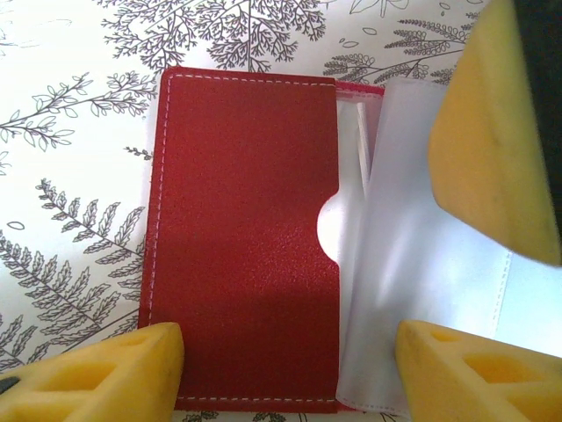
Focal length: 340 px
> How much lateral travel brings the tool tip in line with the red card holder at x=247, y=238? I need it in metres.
That's 0.013 m to the left.
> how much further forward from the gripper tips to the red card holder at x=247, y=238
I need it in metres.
That'd be 0.021 m.
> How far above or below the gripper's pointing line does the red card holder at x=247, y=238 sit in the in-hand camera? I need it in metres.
Approximately 0.019 m up.
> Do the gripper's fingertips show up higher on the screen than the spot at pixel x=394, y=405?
Yes.
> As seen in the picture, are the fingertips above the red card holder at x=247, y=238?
No.
